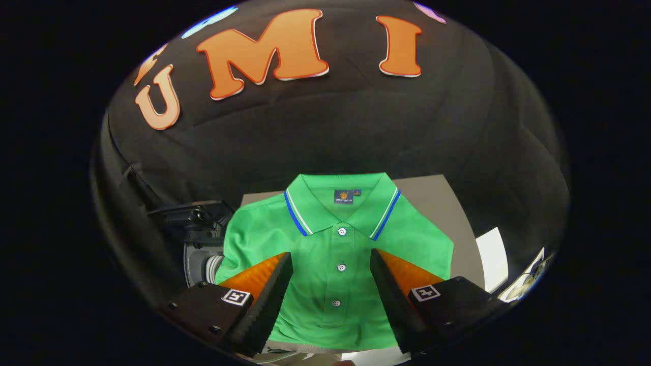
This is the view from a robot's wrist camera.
Q: Quick check: how far is the surface at (298, 111) from the surface at (373, 296)?
A: 597 mm
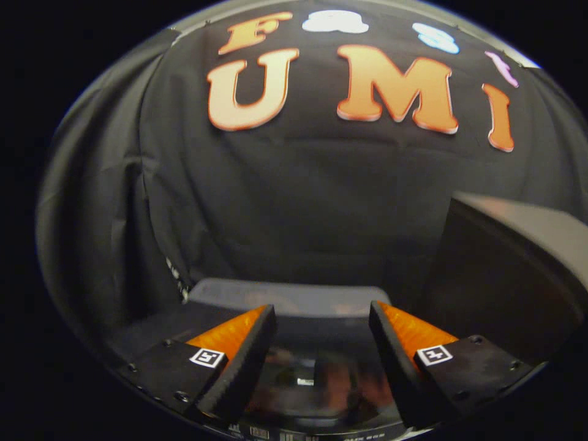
Q: Quick check: how far is the surface at (438, 204) from the surface at (162, 284)?
A: 830 mm
